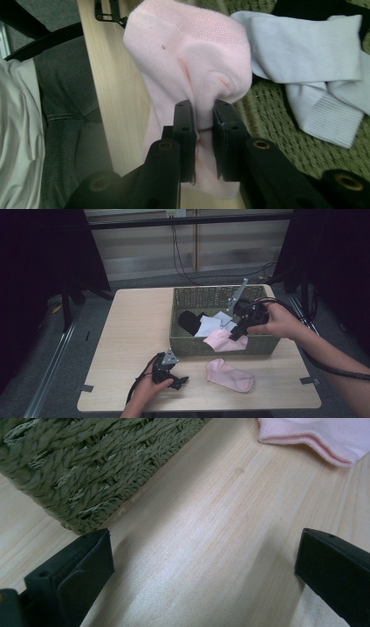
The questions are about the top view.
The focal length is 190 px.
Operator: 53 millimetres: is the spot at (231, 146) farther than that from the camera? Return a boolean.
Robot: true
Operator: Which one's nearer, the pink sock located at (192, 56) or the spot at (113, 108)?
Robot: pink sock located at (192, 56)
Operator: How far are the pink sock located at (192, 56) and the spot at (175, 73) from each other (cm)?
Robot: 1.6
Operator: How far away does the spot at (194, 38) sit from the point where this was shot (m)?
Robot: 0.115
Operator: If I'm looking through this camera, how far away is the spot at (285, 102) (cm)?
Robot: 25.6
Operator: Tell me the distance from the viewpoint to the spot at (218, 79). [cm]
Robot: 11.1
